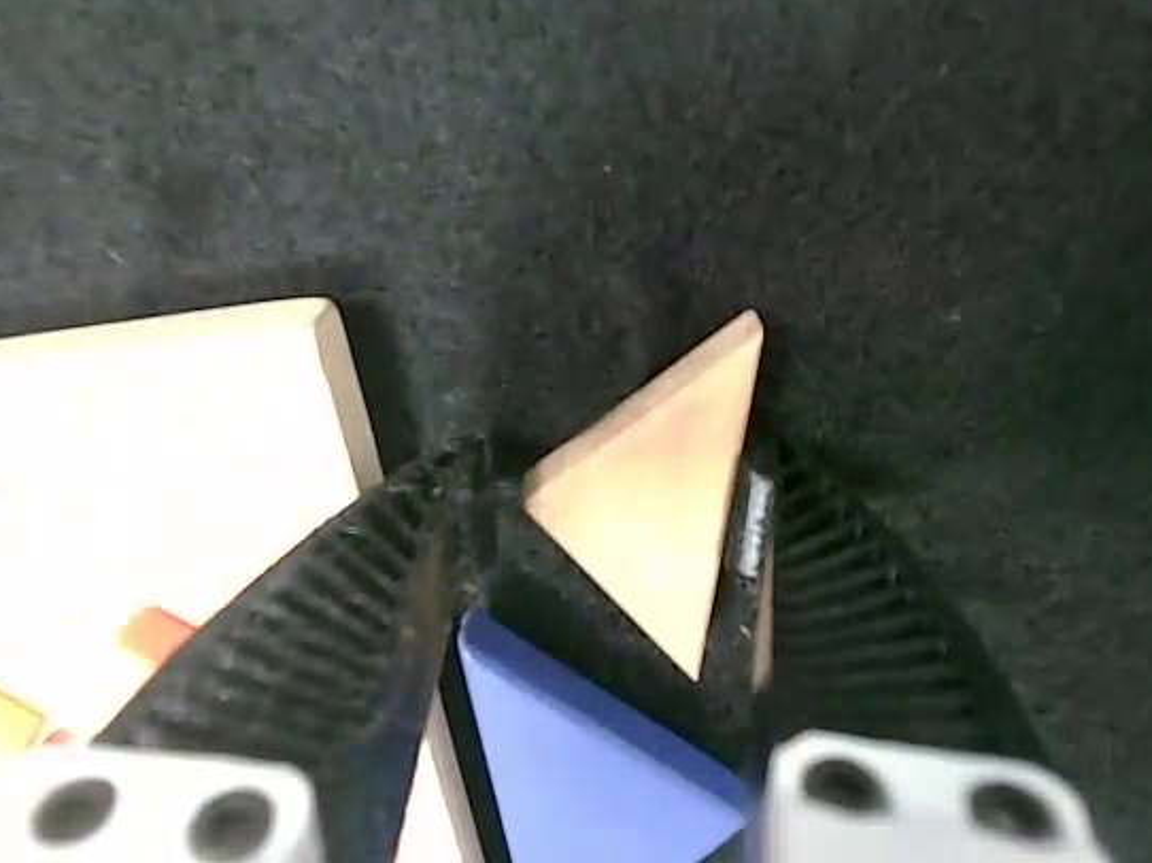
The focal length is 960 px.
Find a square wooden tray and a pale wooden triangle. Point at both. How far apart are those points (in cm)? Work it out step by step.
Square wooden tray: at (168, 415), depth: about 11.7 cm
Pale wooden triangle: at (659, 470), depth: about 11.4 cm
Difference across the image: about 5.9 cm
Depth difference = 11.7 - 11.4 = 0.3 cm
Distance = sqrt(difference across the image^2 + depth difference^2) = sqrt(5.9^2 + 0.3^2) = 5.9 cm
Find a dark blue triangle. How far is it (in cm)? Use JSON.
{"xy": [570, 749], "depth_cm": 13.0}
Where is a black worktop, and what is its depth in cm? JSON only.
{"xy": [742, 100], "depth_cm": 10.0}
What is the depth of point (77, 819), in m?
0.07
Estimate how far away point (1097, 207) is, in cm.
10.2
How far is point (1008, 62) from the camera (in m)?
0.10
